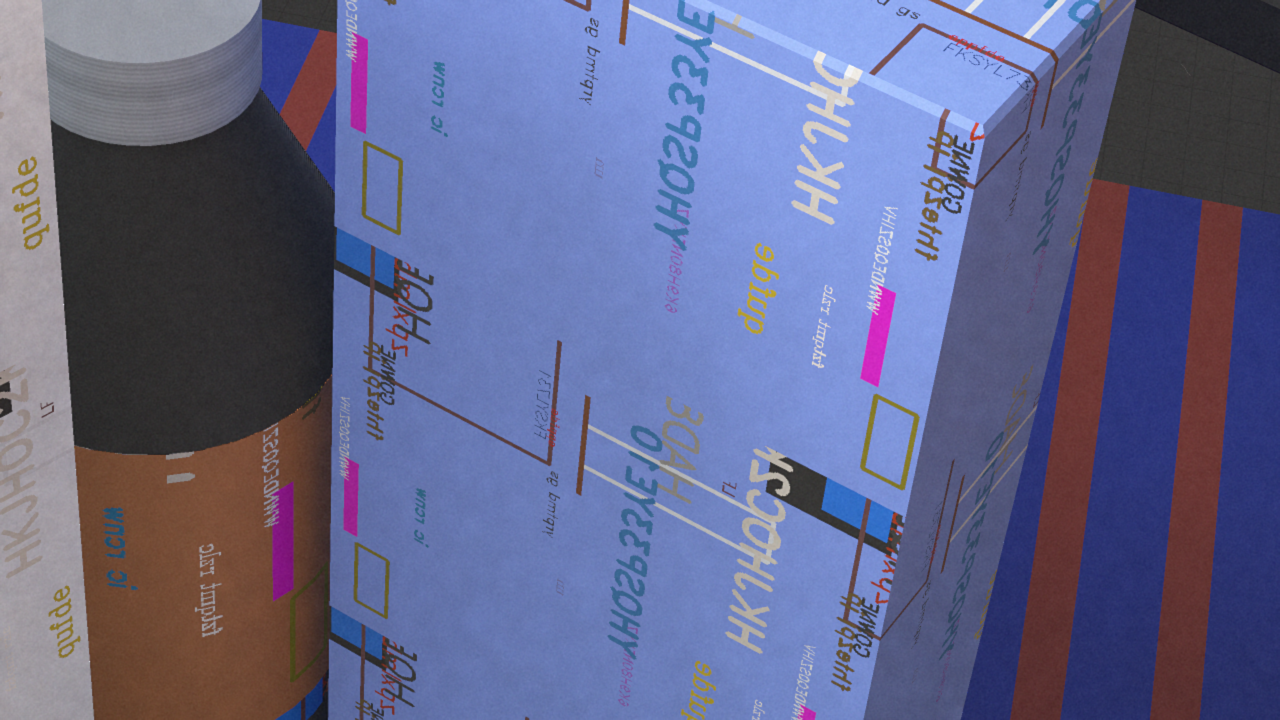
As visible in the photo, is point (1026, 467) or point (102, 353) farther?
point (1026, 467)

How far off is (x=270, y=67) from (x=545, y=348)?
9.34 inches

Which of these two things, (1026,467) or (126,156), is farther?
(1026,467)

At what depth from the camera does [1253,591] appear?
1.637ft

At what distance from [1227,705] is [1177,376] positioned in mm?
77

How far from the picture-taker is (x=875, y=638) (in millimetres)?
353

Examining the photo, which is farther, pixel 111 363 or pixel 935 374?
pixel 111 363

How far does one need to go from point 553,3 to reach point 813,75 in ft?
0.108

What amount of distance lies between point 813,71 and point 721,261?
3.2cm

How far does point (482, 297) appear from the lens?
0.359m

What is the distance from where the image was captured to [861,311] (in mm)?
324

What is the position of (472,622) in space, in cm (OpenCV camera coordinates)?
(-2.3, 3.5, 39.8)

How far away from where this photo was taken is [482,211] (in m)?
0.350

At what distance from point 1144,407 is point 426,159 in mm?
216

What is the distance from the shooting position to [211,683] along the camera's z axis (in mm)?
421

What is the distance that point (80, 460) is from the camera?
0.389 m

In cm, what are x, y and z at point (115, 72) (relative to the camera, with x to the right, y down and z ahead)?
(-6.4, -3.5, 35.8)

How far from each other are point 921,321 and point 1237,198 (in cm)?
140.8

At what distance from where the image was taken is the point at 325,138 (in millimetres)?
565

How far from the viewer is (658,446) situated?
35.6 cm

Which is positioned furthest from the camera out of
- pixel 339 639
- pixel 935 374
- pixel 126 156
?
pixel 339 639

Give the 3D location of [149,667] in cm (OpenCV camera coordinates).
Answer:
(-6.9, 4.3, 41.6)

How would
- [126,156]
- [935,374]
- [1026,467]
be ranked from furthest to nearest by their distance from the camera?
[1026,467] → [126,156] → [935,374]
